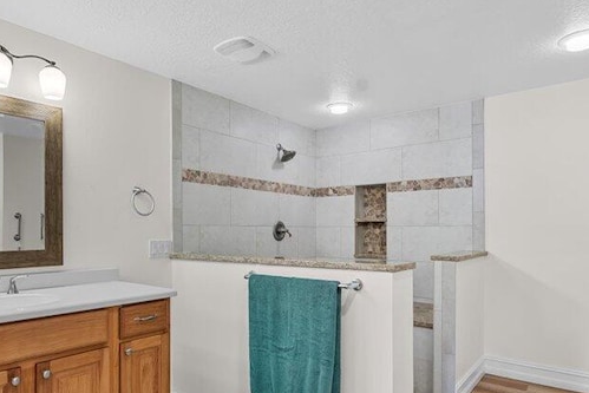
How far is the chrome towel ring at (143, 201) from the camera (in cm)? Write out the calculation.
Endpoints: (142, 187), (143, 217)
Physical size ≈ 18.9 cm
Size in the image = √((143 − 142)² + (217 − 187)²) = 30 px
Focal length ≈ 400 px
Distance = focal length × physical size ÷ size in the image = 400 × 18.9 ÷ 30 = 252.0 cm
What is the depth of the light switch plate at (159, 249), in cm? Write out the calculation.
Endpoints: (148, 249), (173, 249)
Physical size ≈ 16.2 cm
Size in the image = 173 − 148 = 25 px
Distance = focal length × physical size ÷ size in the image = 400 × 16.2 ÷ 25 = 259.2 cm
